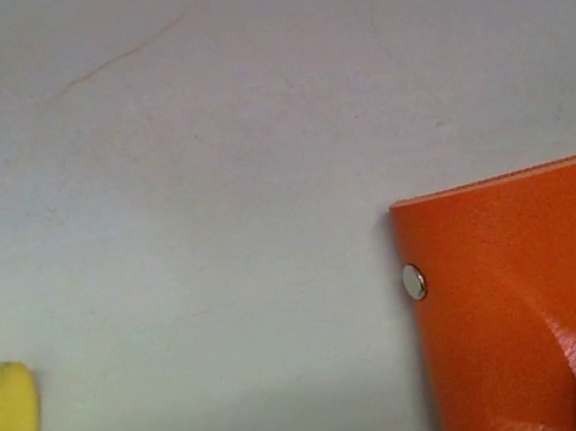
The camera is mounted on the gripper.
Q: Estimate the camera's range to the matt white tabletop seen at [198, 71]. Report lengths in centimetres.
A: About 9.8 centimetres
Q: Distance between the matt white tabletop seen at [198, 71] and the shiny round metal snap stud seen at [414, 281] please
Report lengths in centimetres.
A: About 5.5 centimetres
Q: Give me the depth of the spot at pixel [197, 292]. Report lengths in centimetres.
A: About 9.8 centimetres
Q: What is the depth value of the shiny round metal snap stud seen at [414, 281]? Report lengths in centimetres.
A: About 9.6 centimetres
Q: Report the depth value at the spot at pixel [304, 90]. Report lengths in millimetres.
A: About 99 millimetres
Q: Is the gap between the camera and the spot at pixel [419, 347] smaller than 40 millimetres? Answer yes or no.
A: No
